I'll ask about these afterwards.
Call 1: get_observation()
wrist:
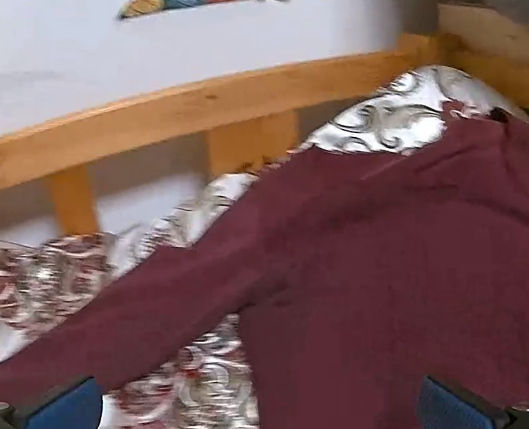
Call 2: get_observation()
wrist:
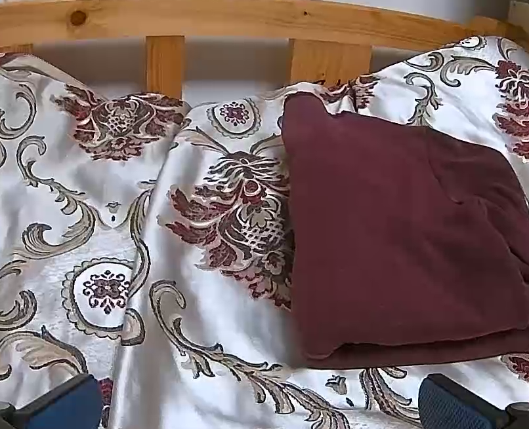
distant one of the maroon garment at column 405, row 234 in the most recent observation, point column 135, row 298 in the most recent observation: the maroon garment at column 405, row 234 in the most recent observation
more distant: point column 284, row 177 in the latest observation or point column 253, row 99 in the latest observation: point column 253, row 99 in the latest observation
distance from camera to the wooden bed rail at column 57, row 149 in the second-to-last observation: 501 mm
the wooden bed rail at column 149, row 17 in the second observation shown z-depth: 576 mm
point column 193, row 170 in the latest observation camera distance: 494 mm
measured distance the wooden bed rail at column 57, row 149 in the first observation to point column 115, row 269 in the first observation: 149 mm
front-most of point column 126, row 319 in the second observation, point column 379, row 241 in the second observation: point column 126, row 319 in the second observation
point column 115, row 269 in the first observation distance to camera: 481 mm
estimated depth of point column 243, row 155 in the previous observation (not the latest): 605 mm
